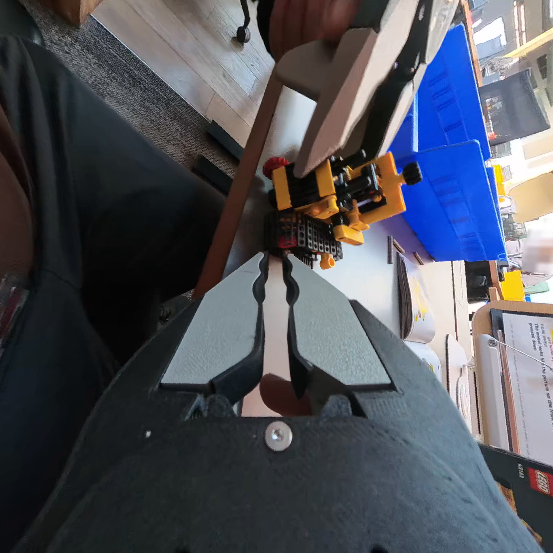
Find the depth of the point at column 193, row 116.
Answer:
I'd say 37.7 in.
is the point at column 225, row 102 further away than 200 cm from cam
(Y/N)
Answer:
N
